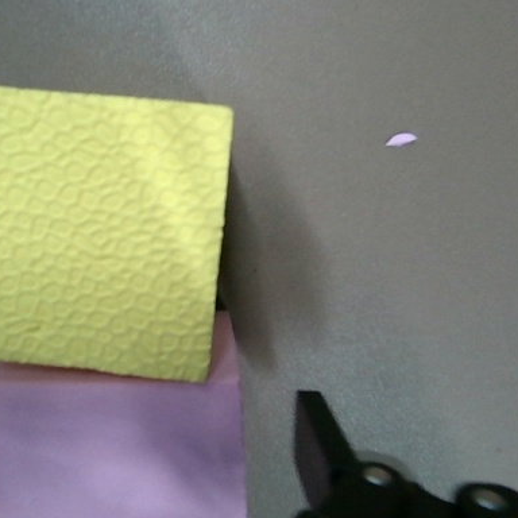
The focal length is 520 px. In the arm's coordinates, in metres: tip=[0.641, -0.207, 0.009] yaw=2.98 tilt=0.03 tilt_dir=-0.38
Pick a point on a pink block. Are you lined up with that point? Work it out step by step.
Pink block: pixel (108, 452)
Going straight down, the gripper lands at: (152, 419)
Gap right in the picture ≈ -0.006 m
Gap up in the picture ≈ 0.013 m, after correcting for the viewing angle (in raw pixels, the point is below the landing spot)
Picture right, in the arm's axes = (cos(yaw), sin(yaw)) = (cos(2.98), sin(2.98)) = (-0.987, 0.161)
Picture up, in the arm's axes = (-sin(yaw), cos(yaw)) = (-0.161, -0.987)
Move = gap right × picture right + gap up × picture up = -0.006 × (-0.987, 0.161) + 0.013 × (-0.161, -0.987) = (0.004, -0.014) m
Target = tip + move = (0.641, -0.207) + (0.004, -0.014) = (0.645, -0.221) m
Length of the move = √(0.004² + (-0.014)²) = 0.015 m
Lined up (within 0.02 m)? 0.015 < 0.02, so yes
